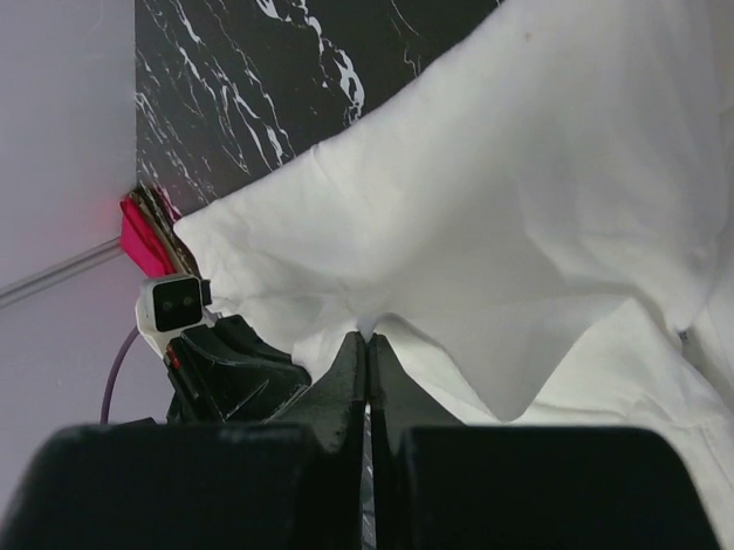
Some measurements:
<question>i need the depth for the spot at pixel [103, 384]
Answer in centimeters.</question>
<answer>92.6 cm</answer>
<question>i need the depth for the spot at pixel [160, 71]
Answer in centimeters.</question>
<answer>42.3 cm</answer>
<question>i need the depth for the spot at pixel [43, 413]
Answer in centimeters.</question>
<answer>87.3 cm</answer>
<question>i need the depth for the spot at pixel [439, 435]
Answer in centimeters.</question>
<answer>3.3 cm</answer>
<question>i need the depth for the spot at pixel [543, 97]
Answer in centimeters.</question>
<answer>14.9 cm</answer>
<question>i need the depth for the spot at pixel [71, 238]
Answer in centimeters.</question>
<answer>84.0 cm</answer>
